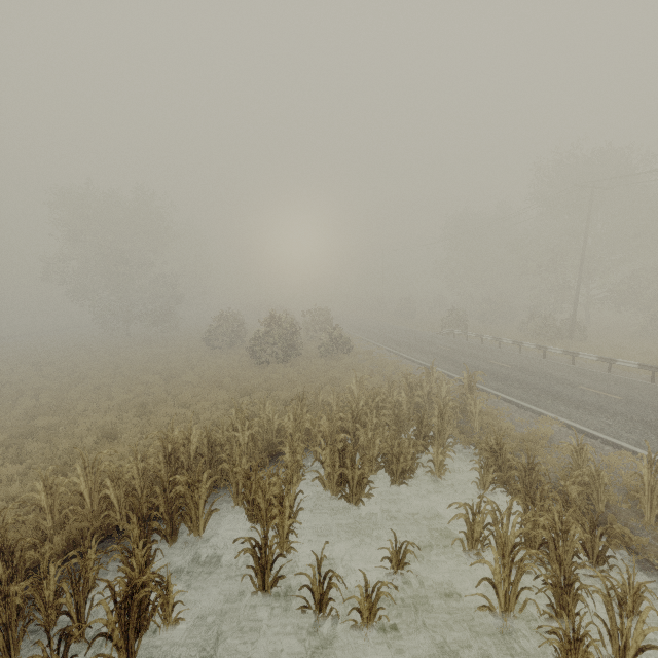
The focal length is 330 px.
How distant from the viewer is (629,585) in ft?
17.5

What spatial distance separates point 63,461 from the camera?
10.4m

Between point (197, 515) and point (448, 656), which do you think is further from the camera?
point (197, 515)

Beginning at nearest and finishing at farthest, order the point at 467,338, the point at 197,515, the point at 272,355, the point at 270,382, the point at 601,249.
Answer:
the point at 197,515 → the point at 270,382 → the point at 272,355 → the point at 467,338 → the point at 601,249

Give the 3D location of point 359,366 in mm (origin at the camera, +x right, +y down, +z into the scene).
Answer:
(1904, 2356, 20656)

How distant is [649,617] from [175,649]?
7985 mm

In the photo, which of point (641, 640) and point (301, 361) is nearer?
point (641, 640)

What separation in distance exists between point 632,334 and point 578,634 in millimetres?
30935

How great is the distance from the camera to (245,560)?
6938 millimetres

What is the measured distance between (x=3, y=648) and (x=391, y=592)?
620cm

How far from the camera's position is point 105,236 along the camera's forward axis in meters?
34.2

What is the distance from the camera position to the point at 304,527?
7.85 meters

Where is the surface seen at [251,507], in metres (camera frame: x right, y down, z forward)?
(-1.80, 4.14, 7.63)

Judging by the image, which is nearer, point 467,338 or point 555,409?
point 555,409

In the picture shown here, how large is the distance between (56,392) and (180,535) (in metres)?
14.5

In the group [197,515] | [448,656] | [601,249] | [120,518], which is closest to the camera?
[448,656]

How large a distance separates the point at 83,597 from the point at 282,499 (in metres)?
3.53

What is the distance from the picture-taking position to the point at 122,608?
475 centimetres
